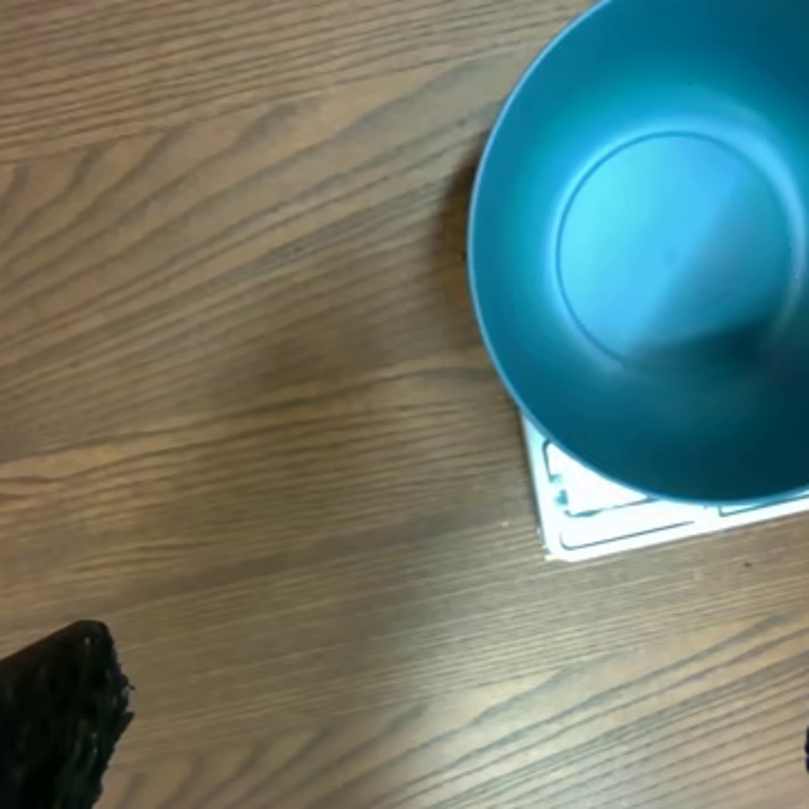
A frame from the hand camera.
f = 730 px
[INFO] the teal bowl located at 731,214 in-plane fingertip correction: right 0.10 m / up 0.01 m
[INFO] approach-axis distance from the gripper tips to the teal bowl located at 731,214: 0.22 m
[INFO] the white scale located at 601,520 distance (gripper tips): 0.24 m
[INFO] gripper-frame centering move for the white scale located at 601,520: right 0.05 m / down 0.12 m
